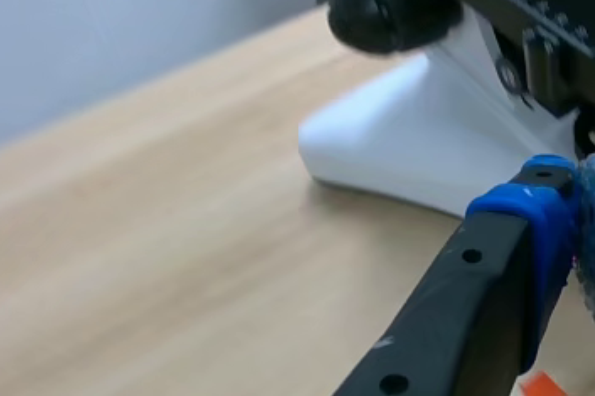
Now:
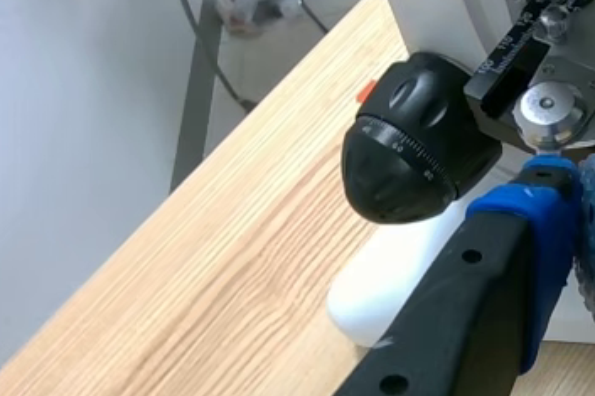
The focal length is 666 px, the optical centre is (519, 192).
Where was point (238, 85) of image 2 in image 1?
hidden
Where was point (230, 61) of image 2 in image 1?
hidden
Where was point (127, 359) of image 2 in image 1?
[145, 142]
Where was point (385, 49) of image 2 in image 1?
out of view
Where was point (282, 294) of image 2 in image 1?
[275, 133]
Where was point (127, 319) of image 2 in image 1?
[158, 117]
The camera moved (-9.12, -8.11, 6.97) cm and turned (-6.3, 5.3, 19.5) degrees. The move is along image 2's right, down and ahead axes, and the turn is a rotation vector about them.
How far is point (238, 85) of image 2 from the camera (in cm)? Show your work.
In image 1: hidden, so can't triangulate
Estimated depth ≈ 153.7 cm
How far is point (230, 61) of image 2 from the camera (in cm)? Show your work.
In image 1: hidden, so can't triangulate
Estimated depth ≈ 158.8 cm
